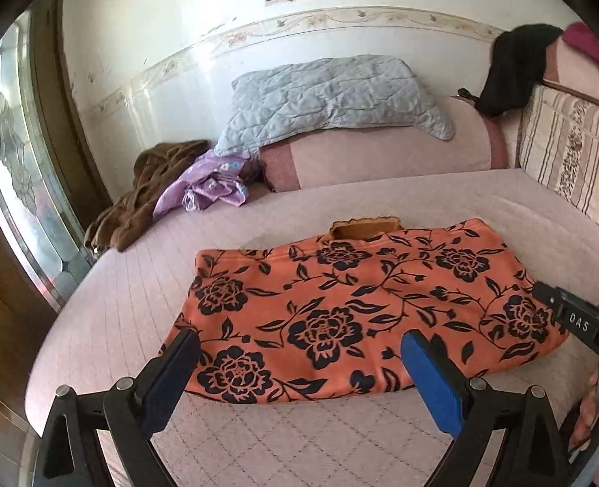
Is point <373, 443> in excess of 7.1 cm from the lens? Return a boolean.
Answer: True
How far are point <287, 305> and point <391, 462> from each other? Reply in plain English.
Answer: Around 20.6 cm.
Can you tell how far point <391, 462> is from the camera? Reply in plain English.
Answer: Roughly 13.3 cm from the viewpoint.
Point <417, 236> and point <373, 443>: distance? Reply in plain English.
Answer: Roughly 29.2 cm.
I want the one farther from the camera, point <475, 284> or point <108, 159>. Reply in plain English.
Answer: That would be point <108, 159>.
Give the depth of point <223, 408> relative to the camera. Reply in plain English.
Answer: Approximately 20.4 cm.
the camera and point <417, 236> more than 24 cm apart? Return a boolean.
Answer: True
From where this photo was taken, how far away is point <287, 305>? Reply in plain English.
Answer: It's 28.4 cm away.
